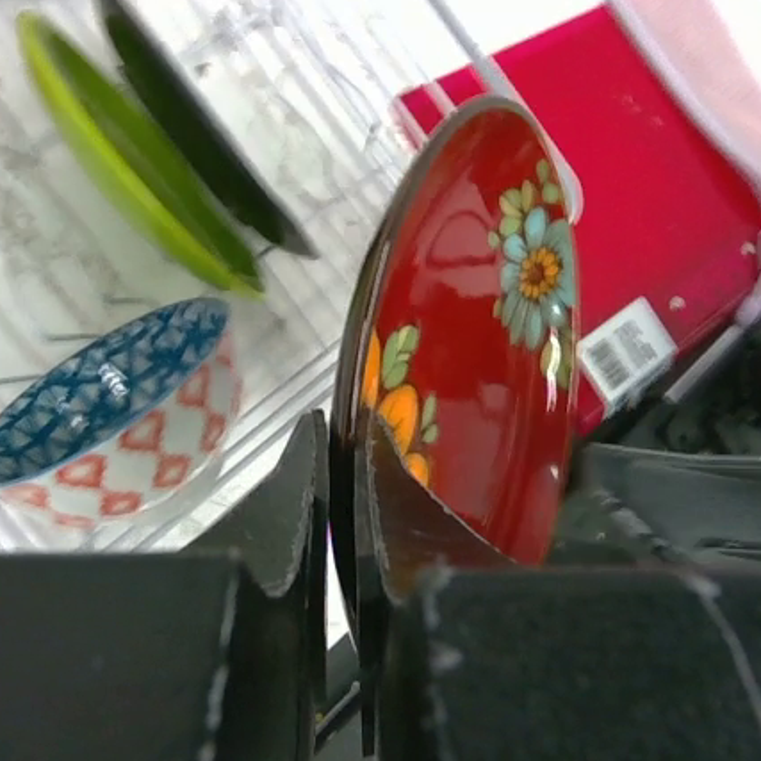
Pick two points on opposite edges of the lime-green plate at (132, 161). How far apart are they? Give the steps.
True size ≈ 12.9 cm
Edge pixels: (16, 22), (240, 290)
Size in the image = √((240 - 16)² + (290 - 22)²) = 349 px
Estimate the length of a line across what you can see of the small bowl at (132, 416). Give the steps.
True size ≈ 9.1 cm
Edge pixels: (4, 498), (232, 355)
Size in the image = √((232 - 4)² + (498 - 355)²) = 269 px
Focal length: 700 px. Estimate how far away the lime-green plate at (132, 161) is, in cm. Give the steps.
Depth = focal length · true size / size in the image = 700 · 12.9 / 349 = 25.9 cm
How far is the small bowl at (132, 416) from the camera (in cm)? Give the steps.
Depth = focal length · true size / size in the image = 700 · 9.1 / 269 = 23.7 cm
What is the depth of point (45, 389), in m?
0.312
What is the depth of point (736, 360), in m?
0.491
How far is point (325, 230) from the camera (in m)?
0.408
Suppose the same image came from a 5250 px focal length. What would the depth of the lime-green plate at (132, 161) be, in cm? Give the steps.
Depth = focal length · true size / size in the image = 5250 · 12.9 / 349 = 194.1 cm
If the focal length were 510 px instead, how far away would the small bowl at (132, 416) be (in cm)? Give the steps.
Depth = focal length · true size / size in the image = 510 · 9.1 / 269 = 17.3 cm
